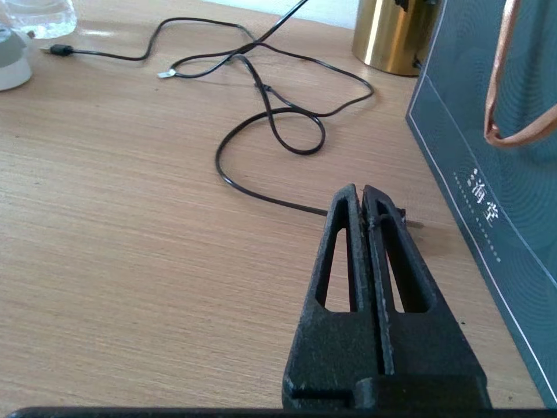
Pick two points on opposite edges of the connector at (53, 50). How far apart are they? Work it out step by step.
Real span ~ 3.8 cm
Edge pixels: (40, 50), (73, 50)
Span in the image = 73 - 40 = 33 px
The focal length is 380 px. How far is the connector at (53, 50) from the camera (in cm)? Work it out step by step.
Depth = focal length * real span / span in the image = 380 * 3.8 / 33 = 43.8 cm
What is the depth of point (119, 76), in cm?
41.0
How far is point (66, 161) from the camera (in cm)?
31.4
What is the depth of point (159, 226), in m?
0.278
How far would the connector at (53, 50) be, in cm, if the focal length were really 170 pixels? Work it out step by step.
Depth = focal length * real span / span in the image = 170 * 3.8 / 33 = 19.6 cm
